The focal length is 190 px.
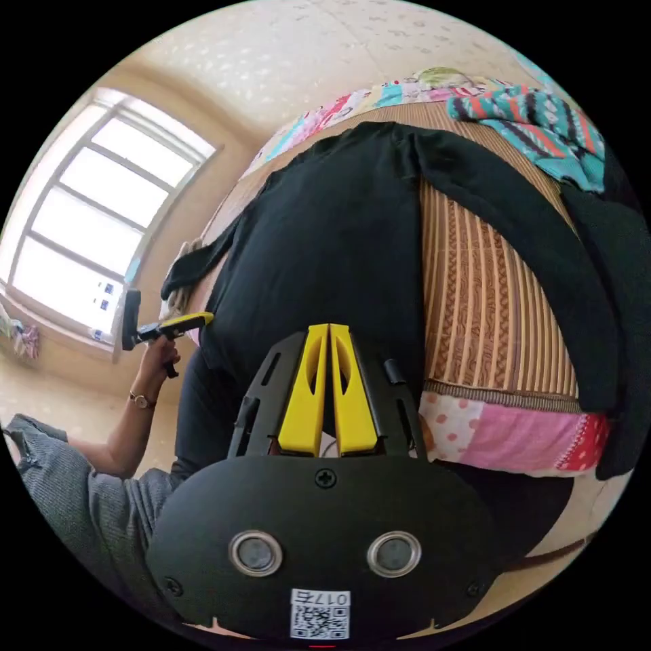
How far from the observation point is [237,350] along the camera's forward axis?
0.365 metres

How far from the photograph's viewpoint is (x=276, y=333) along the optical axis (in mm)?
313

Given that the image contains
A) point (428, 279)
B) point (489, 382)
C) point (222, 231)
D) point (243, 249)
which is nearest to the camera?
point (489, 382)

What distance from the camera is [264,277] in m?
0.375

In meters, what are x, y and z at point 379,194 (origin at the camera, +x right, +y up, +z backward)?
(0.094, 0.247, -0.281)

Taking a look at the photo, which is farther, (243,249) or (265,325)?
(243,249)

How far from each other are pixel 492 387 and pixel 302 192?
0.535 metres

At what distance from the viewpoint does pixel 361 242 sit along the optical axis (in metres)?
0.274

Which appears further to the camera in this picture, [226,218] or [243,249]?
[226,218]

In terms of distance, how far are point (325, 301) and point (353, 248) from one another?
0.096 meters

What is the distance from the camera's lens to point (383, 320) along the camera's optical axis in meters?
0.220

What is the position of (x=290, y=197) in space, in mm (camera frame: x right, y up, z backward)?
(-98, 361, -431)

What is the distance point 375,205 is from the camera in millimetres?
279

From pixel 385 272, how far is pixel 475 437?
220 mm

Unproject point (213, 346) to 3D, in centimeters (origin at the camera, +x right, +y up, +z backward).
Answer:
(-28.9, -3.8, -43.1)

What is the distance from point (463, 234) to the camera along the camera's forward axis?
0.196 metres

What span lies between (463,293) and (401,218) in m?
0.147

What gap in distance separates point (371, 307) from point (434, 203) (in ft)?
0.690

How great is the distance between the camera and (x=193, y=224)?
1.276 m

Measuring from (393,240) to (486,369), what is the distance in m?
0.204

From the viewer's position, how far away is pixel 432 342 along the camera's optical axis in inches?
7.52

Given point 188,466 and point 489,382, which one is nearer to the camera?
point 489,382

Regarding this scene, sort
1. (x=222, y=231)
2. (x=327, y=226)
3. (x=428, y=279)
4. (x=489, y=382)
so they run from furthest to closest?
(x=222, y=231), (x=327, y=226), (x=428, y=279), (x=489, y=382)
